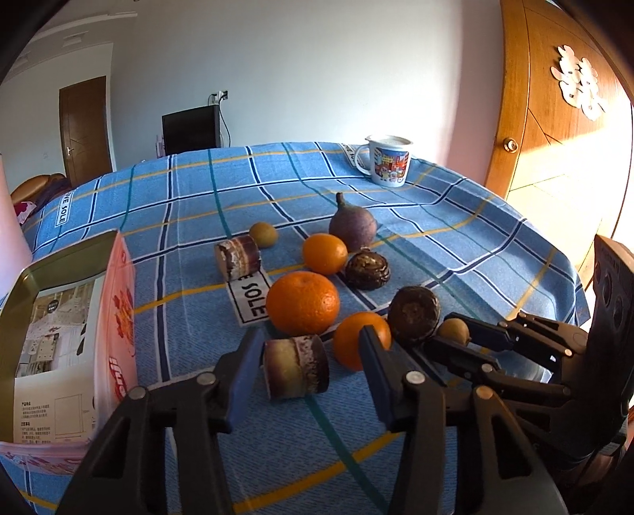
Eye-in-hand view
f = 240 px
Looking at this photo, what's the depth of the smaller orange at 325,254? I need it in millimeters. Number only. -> 199
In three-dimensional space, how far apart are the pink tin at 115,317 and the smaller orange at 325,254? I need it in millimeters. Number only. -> 166
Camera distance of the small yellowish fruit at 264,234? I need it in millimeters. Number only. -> 232
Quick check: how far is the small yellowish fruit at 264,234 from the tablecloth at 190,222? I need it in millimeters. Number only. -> 120
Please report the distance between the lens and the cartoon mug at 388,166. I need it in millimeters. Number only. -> 425
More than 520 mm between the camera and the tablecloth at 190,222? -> No.
